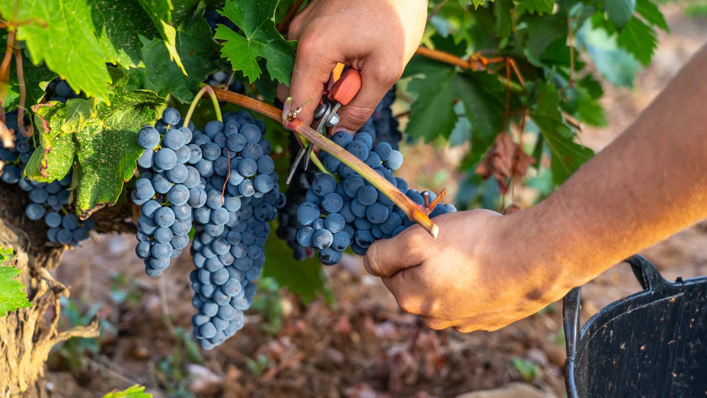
Does the green grape leaf at (93, 142) measure less than 2 inches from side to side? Write 1 for yes and 0 for no.

0

distance camera the grape stem at (336, 153)
Round it.

About 24 inches

Depth of the grape cluster at (229, 223) from the viewer? Round it.

About 27 inches

Need to know how long the grape cluster at (229, 223) is before moving on. Round it.

About 8 inches

how long the grape stem at (336, 153) is? Round it.

About 8 inches

